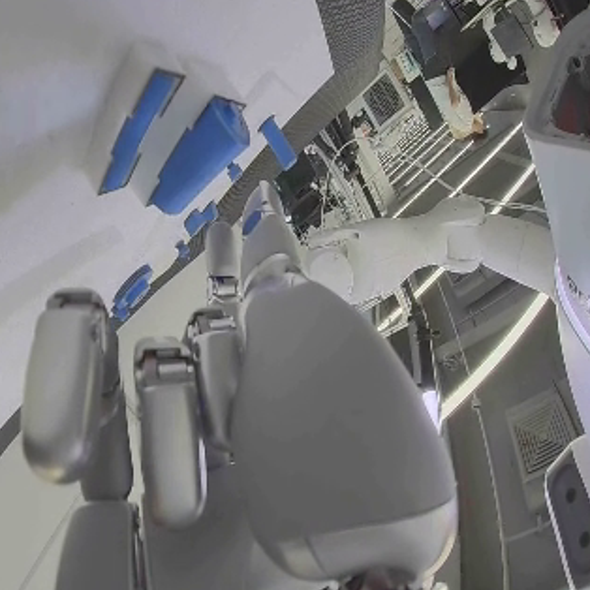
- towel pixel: Not visible
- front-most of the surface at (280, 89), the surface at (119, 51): The surface at (119, 51)
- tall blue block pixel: (196, 153)
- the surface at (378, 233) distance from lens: 424 millimeters
